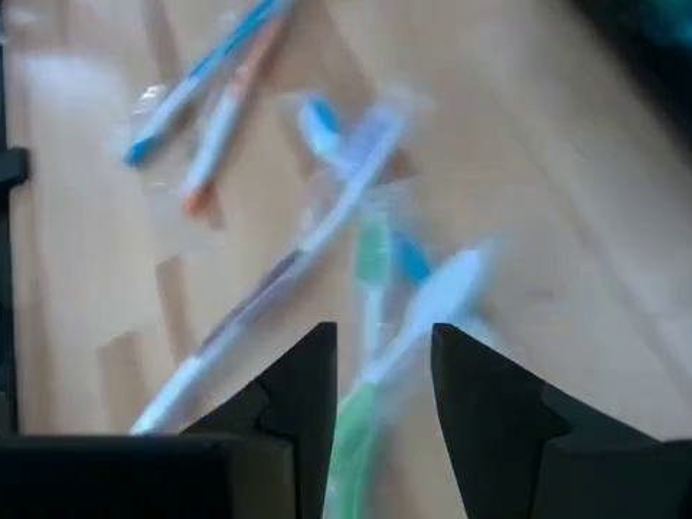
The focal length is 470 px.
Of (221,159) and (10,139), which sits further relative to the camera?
(10,139)

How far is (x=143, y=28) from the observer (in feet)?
0.993

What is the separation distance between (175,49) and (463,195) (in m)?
0.207

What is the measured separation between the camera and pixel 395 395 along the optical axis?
17.2 cm

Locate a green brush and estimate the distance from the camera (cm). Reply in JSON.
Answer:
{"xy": [369, 312], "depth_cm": 18.1}

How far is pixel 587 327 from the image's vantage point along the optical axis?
15.6cm

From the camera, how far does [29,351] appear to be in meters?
0.248

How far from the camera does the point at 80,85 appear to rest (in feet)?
1.014

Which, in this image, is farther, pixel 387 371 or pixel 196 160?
pixel 196 160

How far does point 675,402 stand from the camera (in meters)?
0.141

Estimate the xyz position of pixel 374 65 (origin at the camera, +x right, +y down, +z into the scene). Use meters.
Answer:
(0.013, -0.092, 0.223)

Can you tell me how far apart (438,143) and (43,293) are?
0.744 feet

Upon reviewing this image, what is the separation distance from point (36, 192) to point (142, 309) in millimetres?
131

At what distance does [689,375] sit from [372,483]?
107mm

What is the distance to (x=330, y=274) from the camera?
19.7cm

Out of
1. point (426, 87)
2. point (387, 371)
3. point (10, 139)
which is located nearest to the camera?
point (387, 371)

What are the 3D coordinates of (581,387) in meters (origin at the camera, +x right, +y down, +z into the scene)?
(0.076, 0.041, 0.151)

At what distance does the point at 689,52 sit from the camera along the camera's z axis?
16.0 centimetres
